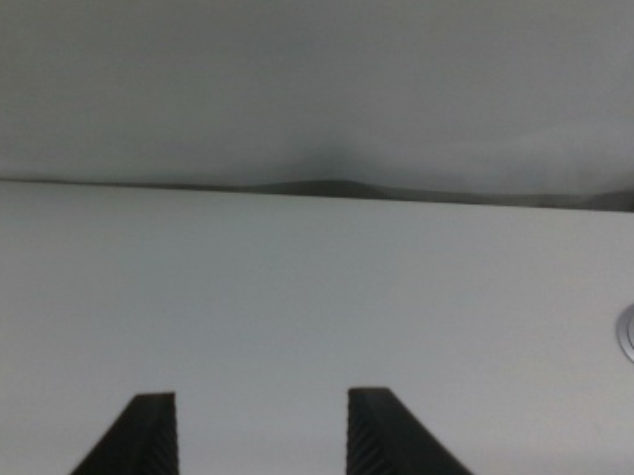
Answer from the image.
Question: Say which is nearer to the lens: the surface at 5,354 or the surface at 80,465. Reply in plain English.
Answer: The surface at 80,465, I think.

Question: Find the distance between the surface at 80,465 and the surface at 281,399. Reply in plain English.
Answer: ~0.385 m

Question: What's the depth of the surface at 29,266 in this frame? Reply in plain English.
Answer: 0.522 m, roughly.

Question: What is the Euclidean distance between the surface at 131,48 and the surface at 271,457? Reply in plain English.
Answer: Around 0.262 m.

